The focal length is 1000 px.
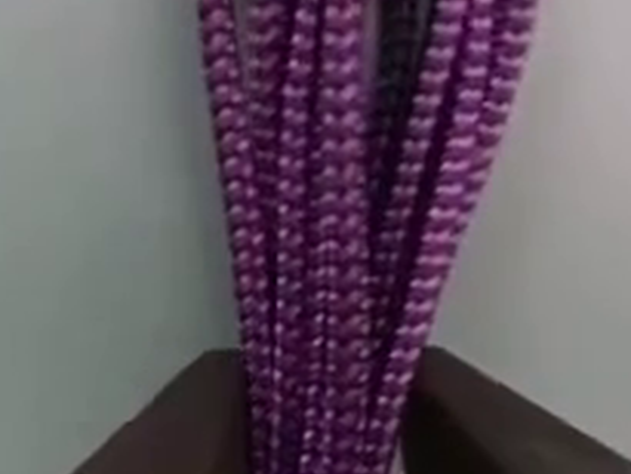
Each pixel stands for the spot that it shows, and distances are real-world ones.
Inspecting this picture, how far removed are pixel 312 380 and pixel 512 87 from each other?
1.37 inches

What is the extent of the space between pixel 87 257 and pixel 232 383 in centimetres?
2.4

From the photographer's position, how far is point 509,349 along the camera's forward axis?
117 millimetres

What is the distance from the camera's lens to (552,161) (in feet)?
0.374

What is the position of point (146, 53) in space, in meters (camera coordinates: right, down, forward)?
(-0.018, -0.020, 0.107)

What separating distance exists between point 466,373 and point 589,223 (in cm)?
2.9

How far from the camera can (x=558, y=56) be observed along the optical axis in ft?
0.367

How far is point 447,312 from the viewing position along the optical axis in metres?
0.115

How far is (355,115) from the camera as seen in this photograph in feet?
0.312

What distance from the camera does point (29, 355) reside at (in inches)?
4.32

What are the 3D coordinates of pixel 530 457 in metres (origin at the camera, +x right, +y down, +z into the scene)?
(0.016, 0.017, 0.079)

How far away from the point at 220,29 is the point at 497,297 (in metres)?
0.044

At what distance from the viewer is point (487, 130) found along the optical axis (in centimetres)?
10.0

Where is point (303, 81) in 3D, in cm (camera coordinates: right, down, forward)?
(-0.1, -1.5, 9.6)

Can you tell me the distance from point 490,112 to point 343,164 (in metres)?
0.016

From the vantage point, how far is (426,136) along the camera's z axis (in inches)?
3.87

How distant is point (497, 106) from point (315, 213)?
2.1 centimetres

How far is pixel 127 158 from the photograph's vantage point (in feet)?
0.355
